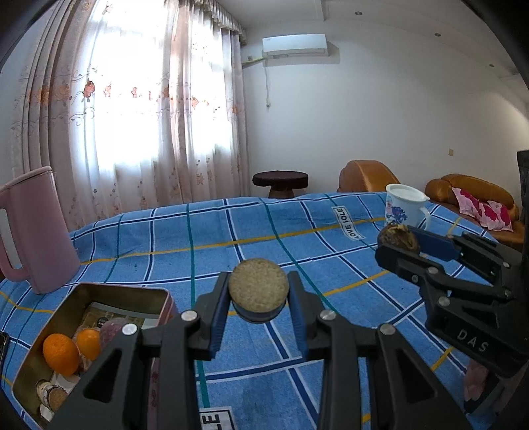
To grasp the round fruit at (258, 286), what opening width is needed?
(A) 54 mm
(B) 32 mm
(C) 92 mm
(B)
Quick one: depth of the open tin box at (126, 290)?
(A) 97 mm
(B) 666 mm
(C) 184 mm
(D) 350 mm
(C)
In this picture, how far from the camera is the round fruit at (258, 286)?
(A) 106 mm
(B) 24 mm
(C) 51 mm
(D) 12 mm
(A)
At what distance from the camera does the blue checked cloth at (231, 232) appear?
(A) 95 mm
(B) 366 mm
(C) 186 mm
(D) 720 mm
(B)
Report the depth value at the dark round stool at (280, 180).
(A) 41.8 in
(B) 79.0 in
(B)
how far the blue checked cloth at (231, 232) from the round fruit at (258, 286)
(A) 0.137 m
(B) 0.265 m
(B)
